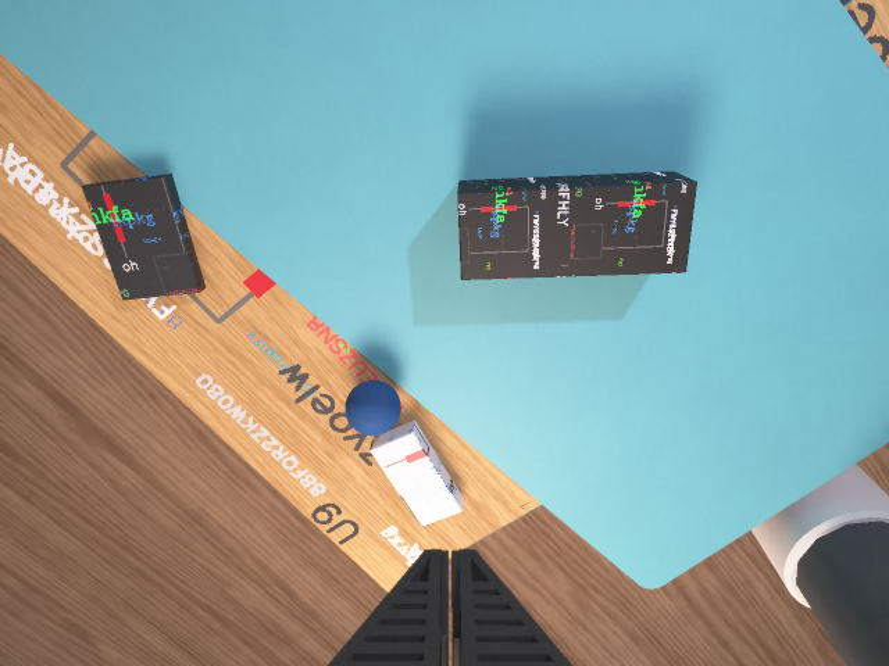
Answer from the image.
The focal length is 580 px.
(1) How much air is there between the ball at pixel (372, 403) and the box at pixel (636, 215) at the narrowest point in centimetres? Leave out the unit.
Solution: 8.6
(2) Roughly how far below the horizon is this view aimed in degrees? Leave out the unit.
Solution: 66
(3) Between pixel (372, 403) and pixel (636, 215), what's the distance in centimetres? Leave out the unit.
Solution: 17.5
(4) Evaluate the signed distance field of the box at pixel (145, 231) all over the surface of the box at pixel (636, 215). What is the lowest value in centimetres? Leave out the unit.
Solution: 15.2
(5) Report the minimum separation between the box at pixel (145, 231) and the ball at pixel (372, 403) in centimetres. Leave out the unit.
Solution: 10.4
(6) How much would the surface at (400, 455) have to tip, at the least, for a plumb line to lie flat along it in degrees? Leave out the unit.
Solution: 90
